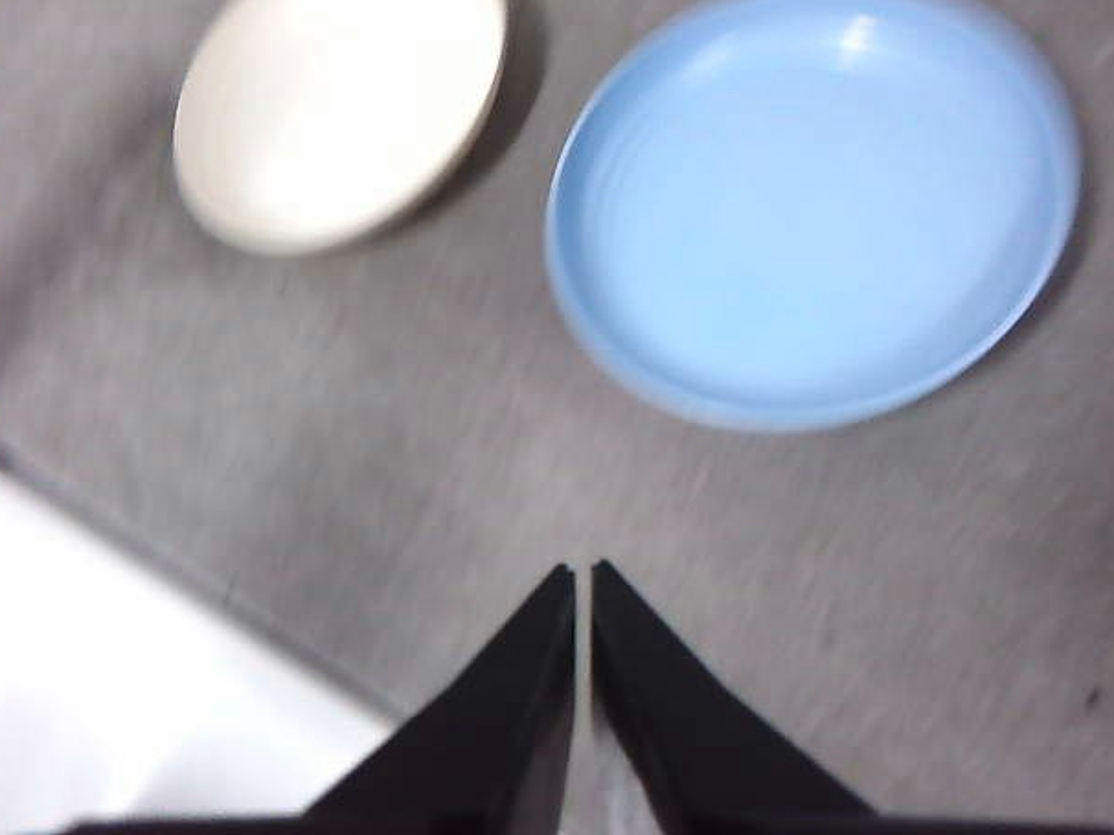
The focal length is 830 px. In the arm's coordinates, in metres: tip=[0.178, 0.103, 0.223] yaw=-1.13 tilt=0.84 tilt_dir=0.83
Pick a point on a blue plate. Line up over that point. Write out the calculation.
Blue plate: pixel (815, 192)
Spot straight below the gripper: (791, 675)
Gap right in the image ≈ 0.027 m
Gap up in the image ≈ 0.191 m
Image right, in the arm's axes = (cos(yaw), sin(yaw)) = (cos(-1.13), sin(-1.13)) = (0.427, -0.904)
Image up, in the arm's axes = (-sin(yaw), cos(yaw)) = (0.904, 0.427)
Move = gap right · image right + gap up · image up = 0.027 · (0.427, -0.904) + 0.191 · (0.904, 0.427) = (0.184, 0.057) m
Goal = tip + move = (0.178, 0.103) + (0.184, 0.057) = (0.362, 0.160) m
Length of the move = √(0.184² + 0.057²) = 0.193 m
Lined up to begin with (within 0.02 m)? 0.193 ≥ 0.02, so no
